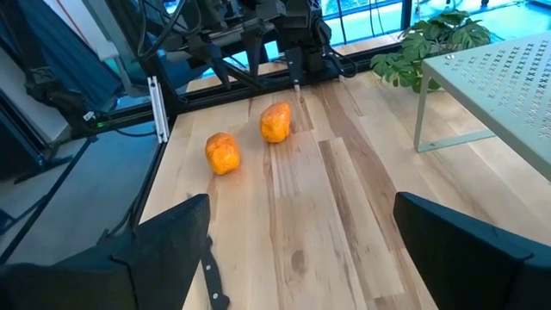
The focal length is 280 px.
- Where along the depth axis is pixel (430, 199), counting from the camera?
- 37.3cm.
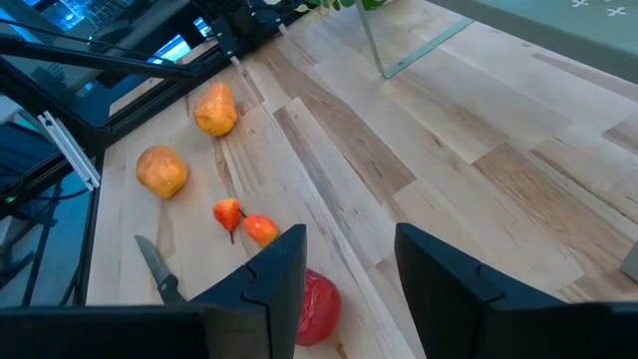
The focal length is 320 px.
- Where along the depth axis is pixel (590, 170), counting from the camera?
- 24.9cm.
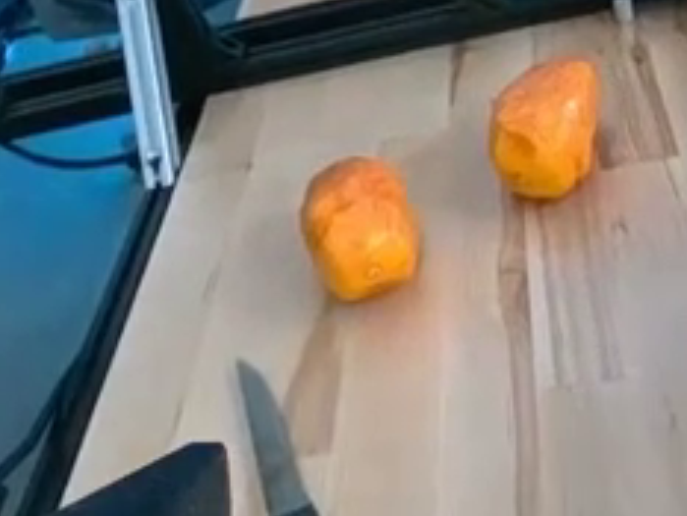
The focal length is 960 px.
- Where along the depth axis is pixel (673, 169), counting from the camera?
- 50.2cm.
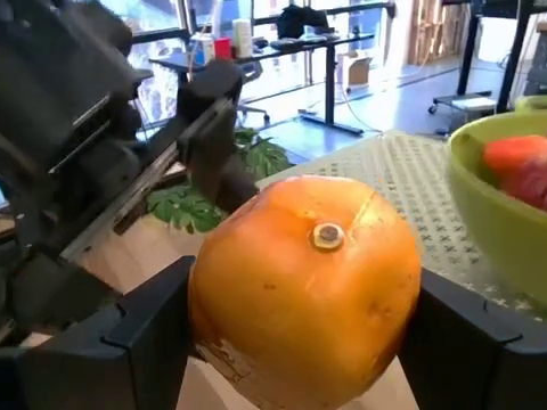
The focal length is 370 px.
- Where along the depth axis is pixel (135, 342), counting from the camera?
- 6.1cm.
